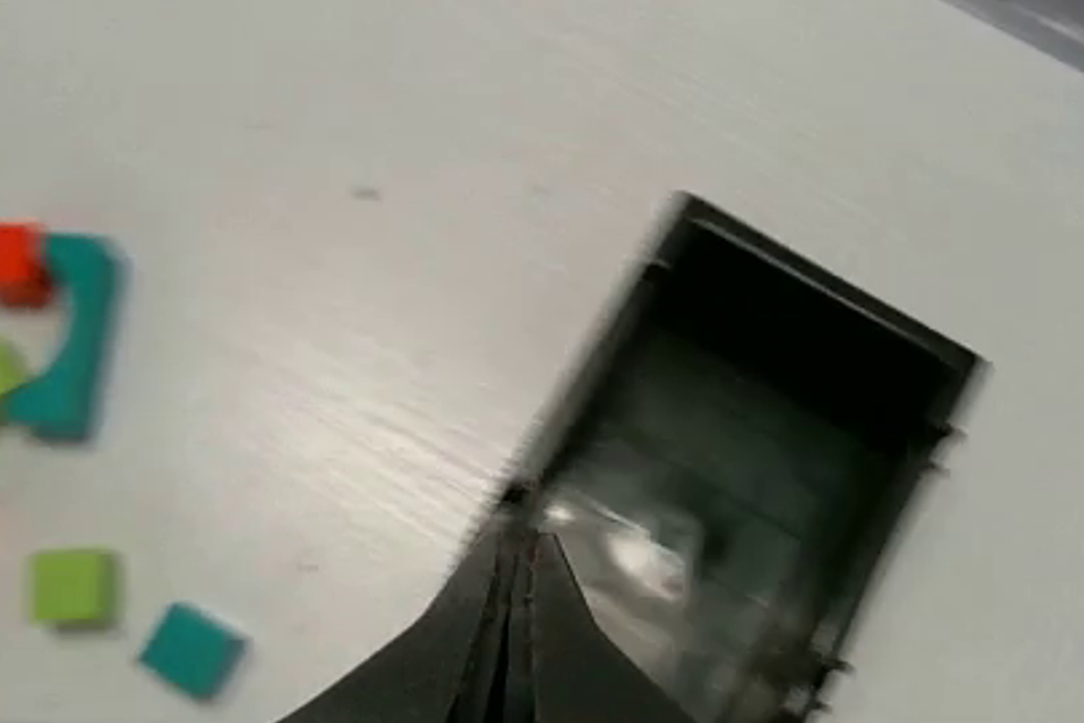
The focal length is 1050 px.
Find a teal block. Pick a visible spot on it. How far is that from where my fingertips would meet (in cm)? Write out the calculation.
Where the fingertips would meet: pixel (521, 558), depth ≈ 14.9 cm
Teal block: pixel (57, 405), depth ≈ 38.6 cm
Ahead = object depth - fingertip depth = 38.6 - 14.9 = 23.7 cm
Right of the fingertips ≈ -18.2 cm
Down from the fingertips ≈ -3.0 cm
Total distance = sqrt(ahead^2 + right^2 + down^2) = sqrt(23.7^2 + (-18.2)^2 + (-3.0)^2) = 30.0 cm
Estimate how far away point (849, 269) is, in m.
0.447
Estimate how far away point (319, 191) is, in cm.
43.8
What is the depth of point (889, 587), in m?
0.415
